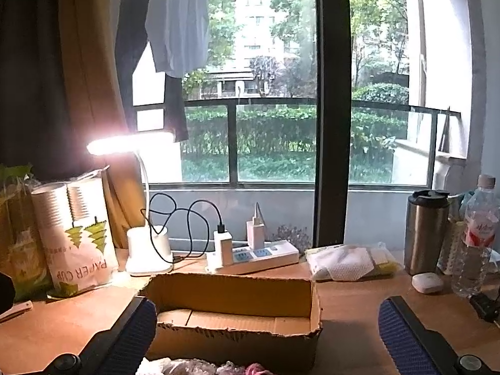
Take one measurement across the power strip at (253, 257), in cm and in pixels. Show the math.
True span ≈ 19.6 cm
Edges: (207, 265), (298, 251)
Apparent span = √((298 − 207)² + (265 − 251)²) = 92 px
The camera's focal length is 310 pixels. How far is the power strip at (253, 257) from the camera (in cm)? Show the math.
Depth = focal length × true span / apparent span = 310 × 19.6 / 92 = 66.0 cm
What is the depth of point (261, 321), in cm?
46.9
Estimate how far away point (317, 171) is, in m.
0.74
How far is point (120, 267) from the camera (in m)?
0.62
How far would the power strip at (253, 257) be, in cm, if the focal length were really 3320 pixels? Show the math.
Depth = focal length × true span / apparent span = 3320 × 19.6 / 92 = 707.3 cm
